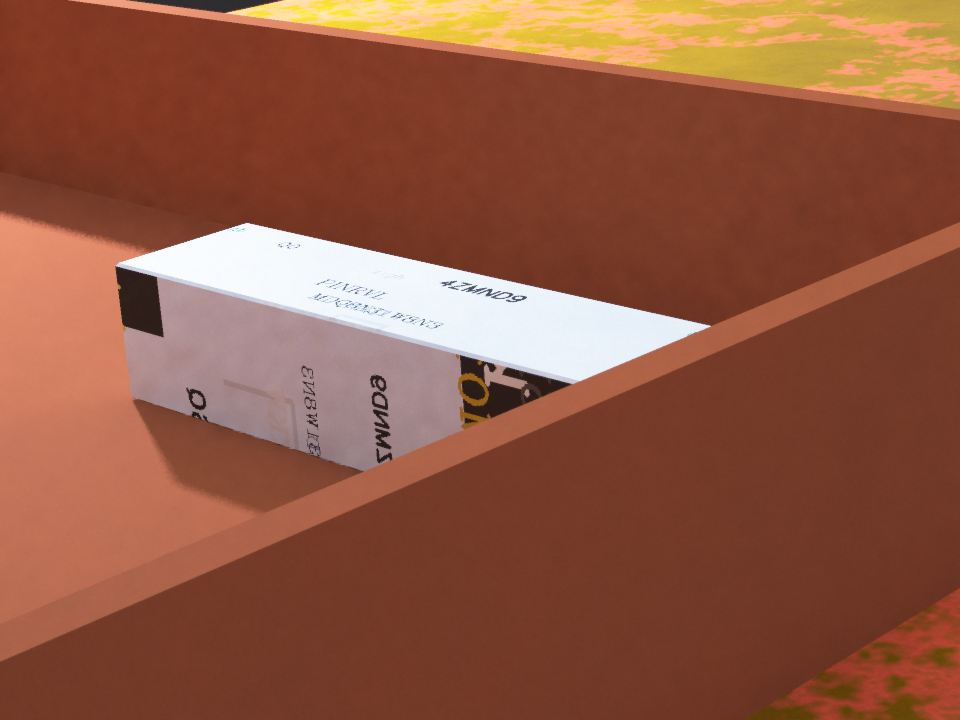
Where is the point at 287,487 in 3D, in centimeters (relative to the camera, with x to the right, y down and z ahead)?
(-4.6, 3.1, 53.0)

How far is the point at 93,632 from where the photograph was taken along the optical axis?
29.9 centimetres

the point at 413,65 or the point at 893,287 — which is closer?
the point at 893,287

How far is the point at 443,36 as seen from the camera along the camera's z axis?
107.6 cm

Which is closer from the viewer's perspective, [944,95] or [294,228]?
[294,228]

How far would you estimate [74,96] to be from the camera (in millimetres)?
804

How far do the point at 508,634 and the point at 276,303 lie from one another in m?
0.20

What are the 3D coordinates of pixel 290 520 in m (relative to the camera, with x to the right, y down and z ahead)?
(-0.028, 0.024, 0.327)

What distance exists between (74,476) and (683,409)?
0.21 metres

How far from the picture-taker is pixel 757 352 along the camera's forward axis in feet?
1.29

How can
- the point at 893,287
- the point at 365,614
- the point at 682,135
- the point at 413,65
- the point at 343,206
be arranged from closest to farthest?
the point at 365,614
the point at 893,287
the point at 682,135
the point at 413,65
the point at 343,206

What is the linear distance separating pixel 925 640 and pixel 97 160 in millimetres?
451

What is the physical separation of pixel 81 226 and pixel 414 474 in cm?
45.3

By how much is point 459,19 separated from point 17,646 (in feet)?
2.80

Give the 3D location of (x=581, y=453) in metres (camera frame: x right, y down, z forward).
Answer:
(0.017, 0.016, 0.365)

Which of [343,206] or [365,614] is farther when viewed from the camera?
[343,206]

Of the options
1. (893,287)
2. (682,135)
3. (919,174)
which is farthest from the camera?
(682,135)

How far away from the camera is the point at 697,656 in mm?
399

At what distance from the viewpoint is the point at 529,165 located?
2.117 ft

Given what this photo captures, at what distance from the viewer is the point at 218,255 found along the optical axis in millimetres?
585

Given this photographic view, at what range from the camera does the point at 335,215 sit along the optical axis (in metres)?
0.72

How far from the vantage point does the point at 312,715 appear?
332 millimetres
